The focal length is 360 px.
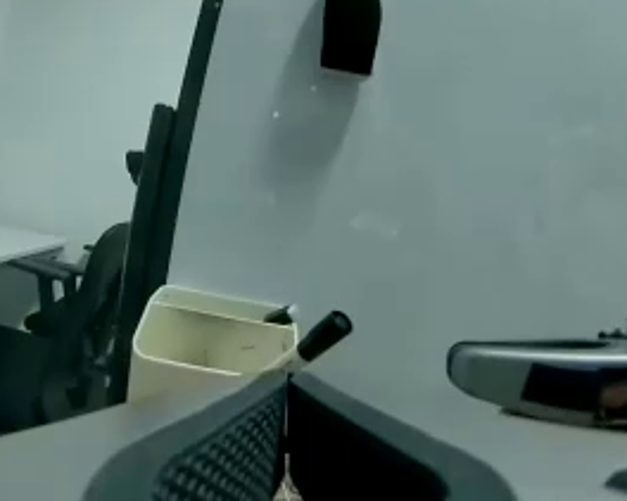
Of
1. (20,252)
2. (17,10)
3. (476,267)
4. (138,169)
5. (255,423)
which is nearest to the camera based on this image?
(255,423)

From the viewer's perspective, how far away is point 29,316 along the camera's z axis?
1.26m

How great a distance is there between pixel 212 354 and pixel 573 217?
45.2 cm

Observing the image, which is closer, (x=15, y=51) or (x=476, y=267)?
(x=476, y=267)

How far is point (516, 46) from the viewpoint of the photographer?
0.37m

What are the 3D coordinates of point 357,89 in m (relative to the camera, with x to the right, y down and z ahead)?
(0.046, -0.161, 0.335)

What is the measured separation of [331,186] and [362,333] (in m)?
0.15

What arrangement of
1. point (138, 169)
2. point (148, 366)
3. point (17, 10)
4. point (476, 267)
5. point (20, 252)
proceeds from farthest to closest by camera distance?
point (17, 10) → point (20, 252) → point (476, 267) → point (138, 169) → point (148, 366)

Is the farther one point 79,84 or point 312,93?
point 79,84

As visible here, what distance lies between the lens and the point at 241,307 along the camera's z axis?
335 mm

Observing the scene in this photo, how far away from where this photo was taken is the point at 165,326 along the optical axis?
27.2 centimetres

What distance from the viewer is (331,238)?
349 mm

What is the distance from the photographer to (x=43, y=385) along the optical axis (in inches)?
30.83

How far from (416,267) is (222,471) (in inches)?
12.79

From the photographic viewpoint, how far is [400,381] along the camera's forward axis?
0.39 meters

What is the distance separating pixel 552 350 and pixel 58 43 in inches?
88.74

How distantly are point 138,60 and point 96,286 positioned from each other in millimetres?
1314

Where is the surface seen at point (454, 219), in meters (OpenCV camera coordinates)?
(0.152, -0.031, 0.374)

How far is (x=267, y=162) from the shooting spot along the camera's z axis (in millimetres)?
328

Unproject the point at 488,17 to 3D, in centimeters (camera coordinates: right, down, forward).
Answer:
(21.8, -27.3, 35.8)

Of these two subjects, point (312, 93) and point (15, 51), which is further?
point (15, 51)

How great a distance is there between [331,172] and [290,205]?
2.01 inches

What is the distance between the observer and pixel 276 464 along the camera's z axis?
0.327 feet
